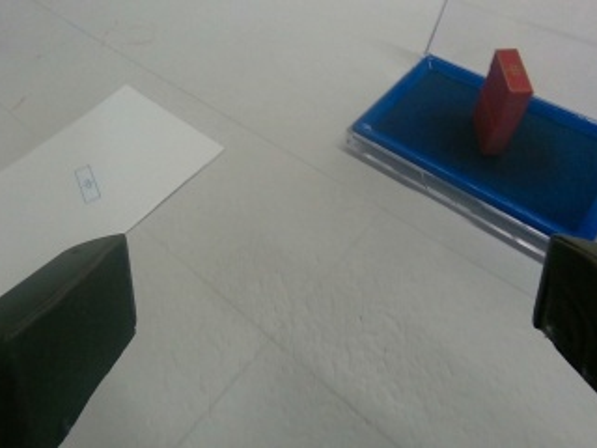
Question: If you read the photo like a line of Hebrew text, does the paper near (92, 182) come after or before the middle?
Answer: after

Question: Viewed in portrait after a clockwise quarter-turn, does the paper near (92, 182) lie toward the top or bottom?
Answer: top

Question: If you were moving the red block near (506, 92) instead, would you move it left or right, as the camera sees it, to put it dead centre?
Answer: left

